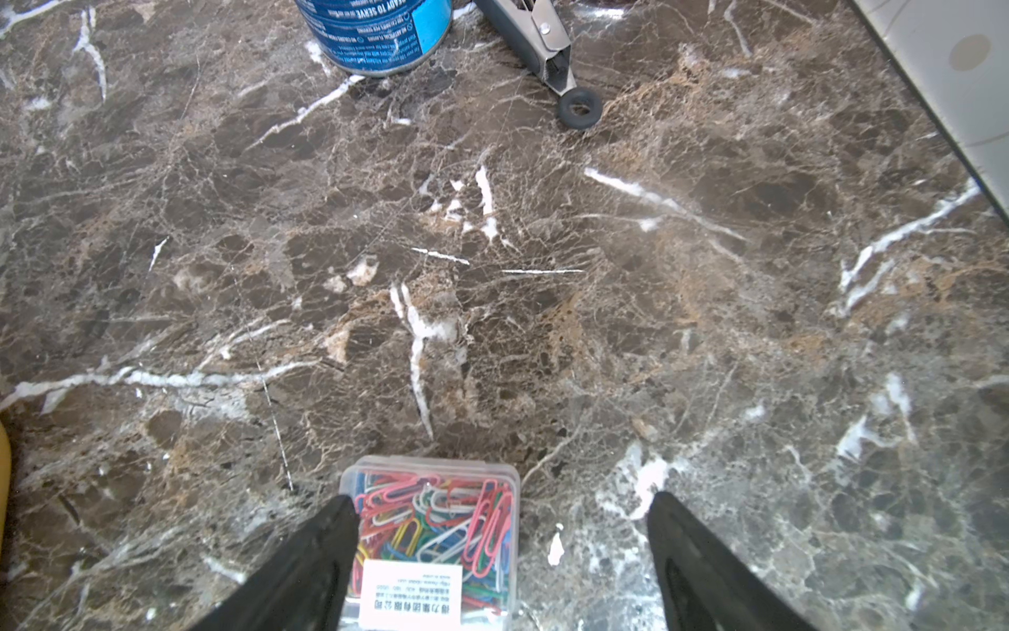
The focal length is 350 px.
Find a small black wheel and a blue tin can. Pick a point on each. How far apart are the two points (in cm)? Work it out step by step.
Small black wheel: at (579, 106), depth ≈ 19.2 cm
Blue tin can: at (376, 38), depth ≈ 18.2 cm
Gap across the image ≈ 11.1 cm
Depth gap = 19.2 - 18.2 = 1.0 cm
Straight-line distance = sqrt(gap across the image^2 + depth gap^2) = sqrt(11.1^2 + 1.0^2) = 11.1 cm
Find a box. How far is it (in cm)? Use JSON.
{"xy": [432, 577], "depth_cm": 12.4}
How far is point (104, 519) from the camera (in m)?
0.16
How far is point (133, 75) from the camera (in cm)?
20.9
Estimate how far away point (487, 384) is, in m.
0.16
